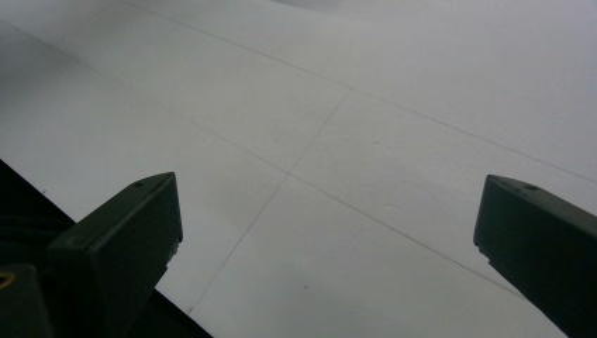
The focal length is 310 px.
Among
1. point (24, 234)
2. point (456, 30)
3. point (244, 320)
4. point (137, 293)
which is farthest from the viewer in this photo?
point (456, 30)

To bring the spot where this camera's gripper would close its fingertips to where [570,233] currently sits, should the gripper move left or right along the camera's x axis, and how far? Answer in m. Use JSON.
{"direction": "right", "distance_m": 0.050}

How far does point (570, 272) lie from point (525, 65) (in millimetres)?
243

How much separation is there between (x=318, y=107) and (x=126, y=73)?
189mm

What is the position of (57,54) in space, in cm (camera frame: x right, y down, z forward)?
(-24.8, -11.8, 31.3)

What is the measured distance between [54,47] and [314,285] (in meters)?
0.359

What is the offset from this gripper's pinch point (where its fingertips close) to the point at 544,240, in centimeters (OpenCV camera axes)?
(5.0, 1.1, -4.0)

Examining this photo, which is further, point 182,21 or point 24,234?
point 182,21

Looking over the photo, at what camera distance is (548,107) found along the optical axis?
0.735 ft

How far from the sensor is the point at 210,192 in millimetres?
219

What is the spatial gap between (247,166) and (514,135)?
19.3cm

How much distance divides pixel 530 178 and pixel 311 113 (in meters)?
0.156

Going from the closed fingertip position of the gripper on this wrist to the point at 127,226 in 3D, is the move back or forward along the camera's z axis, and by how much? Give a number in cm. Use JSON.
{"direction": "back", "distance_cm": 4.6}

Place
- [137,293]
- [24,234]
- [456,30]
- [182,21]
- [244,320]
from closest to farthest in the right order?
1. [137,293]
2. [244,320]
3. [24,234]
4. [456,30]
5. [182,21]

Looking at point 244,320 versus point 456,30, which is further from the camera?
point 456,30

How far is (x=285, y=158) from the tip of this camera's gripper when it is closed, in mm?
116

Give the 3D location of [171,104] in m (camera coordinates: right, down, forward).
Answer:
(-0.109, -0.055, 0.263)

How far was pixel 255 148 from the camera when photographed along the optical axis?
0.233m

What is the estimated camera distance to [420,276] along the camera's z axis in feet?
0.584

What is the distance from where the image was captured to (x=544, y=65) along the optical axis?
0.244 m

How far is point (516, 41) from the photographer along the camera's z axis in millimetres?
259

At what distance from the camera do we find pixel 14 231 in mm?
221

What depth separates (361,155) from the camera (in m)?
0.221

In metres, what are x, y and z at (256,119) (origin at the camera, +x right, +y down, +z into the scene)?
(-0.033, -0.040, 0.247)

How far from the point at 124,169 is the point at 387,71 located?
226mm

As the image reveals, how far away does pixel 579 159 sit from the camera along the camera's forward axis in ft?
0.663

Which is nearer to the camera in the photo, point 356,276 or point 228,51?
point 356,276
